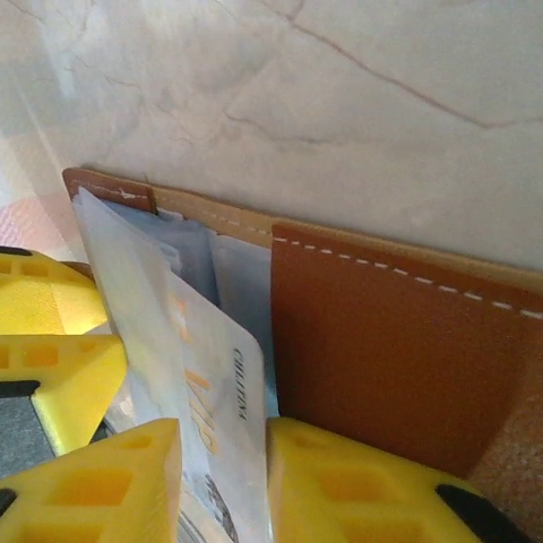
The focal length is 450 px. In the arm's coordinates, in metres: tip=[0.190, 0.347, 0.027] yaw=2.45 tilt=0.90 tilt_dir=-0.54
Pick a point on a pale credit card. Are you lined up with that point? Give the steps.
Pale credit card: pixel (221, 385)
Going straight down, the gripper lands at: (230, 435)
Offset right in the picture ≈ -0.003 m
Offset up in the picture ≈ 0.012 m
Picture right, in the arm's axes = (cos(yaw), sin(yaw)) = (cos(2.45), sin(2.45)) = (-0.770, 0.638)
Picture up, in the arm's axes = (-sin(yaw), cos(yaw)) = (-0.638, -0.770)
Move = offset right × picture right + offset up × picture up = -0.003 × (-0.770, 0.638) + 0.012 × (-0.638, -0.770) = (-0.005, -0.011) m
Goal = tip + move = (0.190, 0.347) + (-0.005, -0.011) = (0.185, 0.336) m
Distance to move = √((-0.005)² + (-0.011)²) = 0.012 m
Lined up (within 0.02 m)? 0.012 < 0.02, so yes
